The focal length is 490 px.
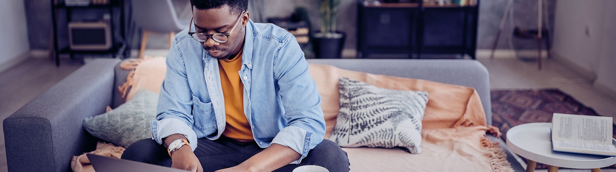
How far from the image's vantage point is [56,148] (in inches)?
63.3

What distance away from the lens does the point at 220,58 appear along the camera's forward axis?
148 centimetres

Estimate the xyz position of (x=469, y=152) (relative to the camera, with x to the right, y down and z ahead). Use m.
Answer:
(0.61, 0.25, 1.84)

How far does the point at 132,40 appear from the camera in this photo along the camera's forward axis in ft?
16.3

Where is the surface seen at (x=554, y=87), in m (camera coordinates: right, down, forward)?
(1.89, 0.01, 3.78)

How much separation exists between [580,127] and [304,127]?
989 millimetres

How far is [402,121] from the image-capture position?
1.90 metres

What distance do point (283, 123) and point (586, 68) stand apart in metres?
3.51

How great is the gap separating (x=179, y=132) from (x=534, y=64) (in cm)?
408

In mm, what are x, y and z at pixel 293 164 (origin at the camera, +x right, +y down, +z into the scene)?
(-41, 230, 1430)

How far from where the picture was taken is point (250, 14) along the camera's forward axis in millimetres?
4816

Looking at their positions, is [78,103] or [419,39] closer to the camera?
[78,103]

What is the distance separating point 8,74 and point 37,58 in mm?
735

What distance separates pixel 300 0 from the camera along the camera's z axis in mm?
4887

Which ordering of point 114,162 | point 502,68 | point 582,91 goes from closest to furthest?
1. point 114,162
2. point 582,91
3. point 502,68

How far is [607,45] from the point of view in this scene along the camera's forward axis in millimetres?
3520

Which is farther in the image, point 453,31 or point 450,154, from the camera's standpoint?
point 453,31

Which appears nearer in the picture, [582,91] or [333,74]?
[333,74]

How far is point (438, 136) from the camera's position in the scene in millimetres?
1976

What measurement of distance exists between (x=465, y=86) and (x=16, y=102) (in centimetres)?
299

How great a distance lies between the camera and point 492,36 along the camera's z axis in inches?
197

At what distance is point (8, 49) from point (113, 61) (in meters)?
2.83

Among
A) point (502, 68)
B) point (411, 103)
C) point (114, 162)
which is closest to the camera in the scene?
point (114, 162)
